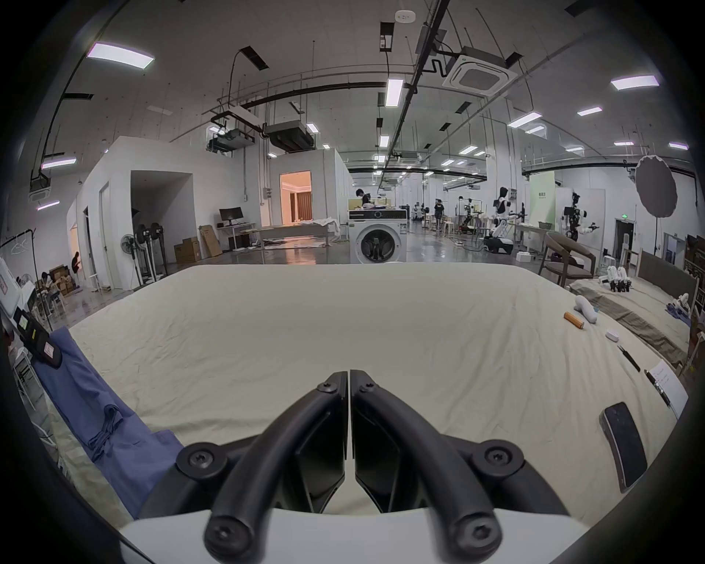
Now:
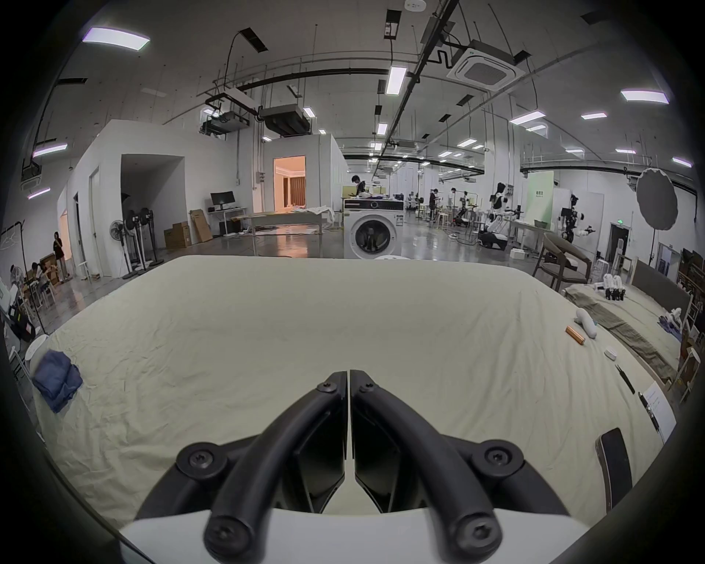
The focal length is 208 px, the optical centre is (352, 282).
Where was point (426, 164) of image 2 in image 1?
[430, 174]
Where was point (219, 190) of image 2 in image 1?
[227, 206]
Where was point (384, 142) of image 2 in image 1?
[387, 154]
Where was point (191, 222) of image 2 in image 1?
[200, 237]
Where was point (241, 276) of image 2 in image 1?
[250, 280]
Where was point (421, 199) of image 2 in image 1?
[426, 209]
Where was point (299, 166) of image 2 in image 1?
[304, 181]
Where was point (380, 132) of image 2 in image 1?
[383, 145]
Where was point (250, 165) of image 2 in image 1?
[257, 181]
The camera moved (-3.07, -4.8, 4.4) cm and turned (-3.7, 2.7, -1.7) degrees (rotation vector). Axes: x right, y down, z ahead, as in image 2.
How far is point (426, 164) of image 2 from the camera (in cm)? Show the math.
In image 1: (430, 174)
Lens distortion: too large to triangulate
Depth ≈ 654.3 cm
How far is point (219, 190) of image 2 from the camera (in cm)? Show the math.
In image 1: (227, 206)
Lens distortion: too large to triangulate
Depth ≈ 510.1 cm
